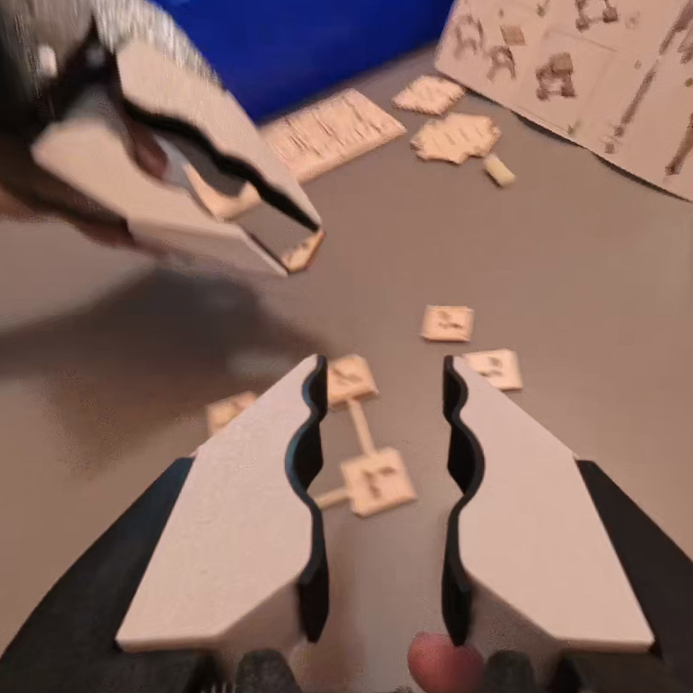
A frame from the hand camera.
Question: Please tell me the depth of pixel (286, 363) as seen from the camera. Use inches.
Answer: 10.5

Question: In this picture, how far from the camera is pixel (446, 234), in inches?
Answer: 12.0

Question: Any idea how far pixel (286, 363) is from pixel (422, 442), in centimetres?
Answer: 9.3

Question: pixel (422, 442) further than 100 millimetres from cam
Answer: yes

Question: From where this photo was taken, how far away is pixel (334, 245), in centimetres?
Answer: 32.5

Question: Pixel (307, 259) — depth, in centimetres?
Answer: 31.8

